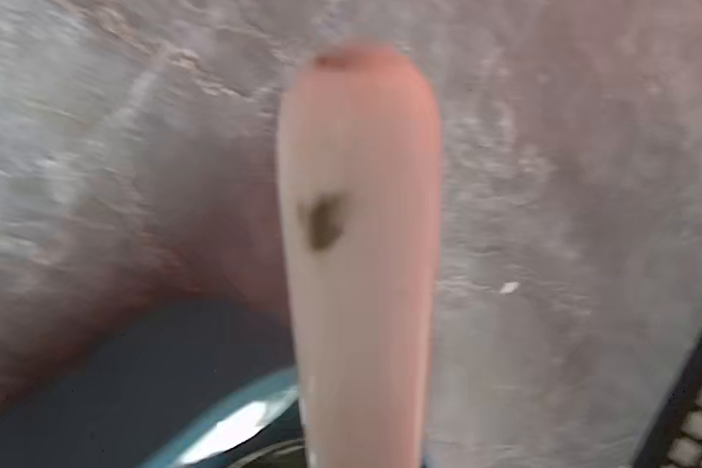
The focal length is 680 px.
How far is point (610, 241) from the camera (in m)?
0.384
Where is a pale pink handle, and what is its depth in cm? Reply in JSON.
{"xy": [373, 86], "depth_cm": 5.7}
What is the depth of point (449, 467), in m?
0.338
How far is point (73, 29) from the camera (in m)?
0.171
